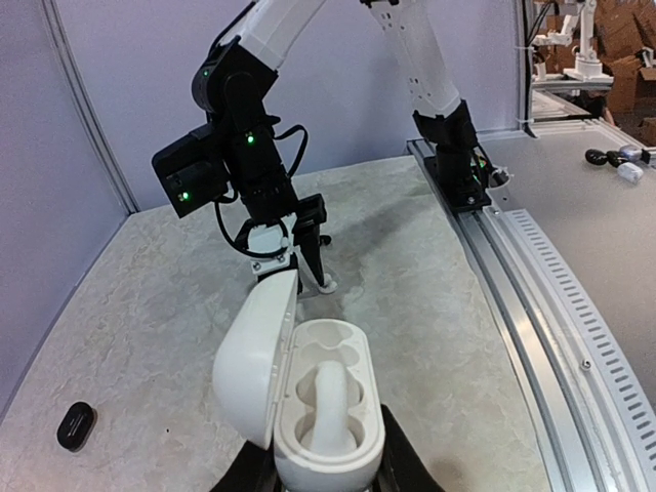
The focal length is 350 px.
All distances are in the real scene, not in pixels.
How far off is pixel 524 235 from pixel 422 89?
250 millimetres

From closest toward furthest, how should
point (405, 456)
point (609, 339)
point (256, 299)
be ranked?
point (405, 456) < point (256, 299) < point (609, 339)

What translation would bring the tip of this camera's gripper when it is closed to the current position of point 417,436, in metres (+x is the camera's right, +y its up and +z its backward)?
(0.081, -0.119, -0.175)

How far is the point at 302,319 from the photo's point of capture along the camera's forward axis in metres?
0.412

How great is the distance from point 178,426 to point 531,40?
36.21 inches

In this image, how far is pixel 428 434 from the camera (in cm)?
26.6

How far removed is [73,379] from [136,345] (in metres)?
0.123

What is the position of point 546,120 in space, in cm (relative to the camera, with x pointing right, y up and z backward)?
(57.6, 31.3, -74.5)

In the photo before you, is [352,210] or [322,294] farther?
[352,210]

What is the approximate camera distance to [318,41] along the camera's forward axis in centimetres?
63.2

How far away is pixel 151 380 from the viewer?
1.220 ft

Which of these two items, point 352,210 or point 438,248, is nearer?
point 438,248

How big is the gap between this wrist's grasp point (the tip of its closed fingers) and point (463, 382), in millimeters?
258

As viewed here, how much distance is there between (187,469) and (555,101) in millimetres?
1206

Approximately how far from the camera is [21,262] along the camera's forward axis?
479 millimetres

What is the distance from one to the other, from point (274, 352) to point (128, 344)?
1.519 ft

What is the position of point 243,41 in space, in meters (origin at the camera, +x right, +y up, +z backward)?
(-0.075, 0.183, -0.279)

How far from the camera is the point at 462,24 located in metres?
0.590

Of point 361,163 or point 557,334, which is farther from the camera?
point 361,163

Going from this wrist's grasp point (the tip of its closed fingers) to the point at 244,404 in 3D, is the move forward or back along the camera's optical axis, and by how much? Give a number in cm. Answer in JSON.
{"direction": "back", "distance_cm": 3.1}

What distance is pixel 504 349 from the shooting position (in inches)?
12.35

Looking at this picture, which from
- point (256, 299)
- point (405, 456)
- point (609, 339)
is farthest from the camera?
point (609, 339)

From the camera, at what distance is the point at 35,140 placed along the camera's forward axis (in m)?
0.535

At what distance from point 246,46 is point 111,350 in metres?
0.438

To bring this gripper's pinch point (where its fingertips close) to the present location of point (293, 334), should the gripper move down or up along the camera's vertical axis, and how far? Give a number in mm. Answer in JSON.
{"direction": "up", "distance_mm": 27}

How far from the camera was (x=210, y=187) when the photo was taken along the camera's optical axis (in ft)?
1.064

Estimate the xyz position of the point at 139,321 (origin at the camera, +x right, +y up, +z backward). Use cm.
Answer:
(-27.8, -12.1, -46.5)
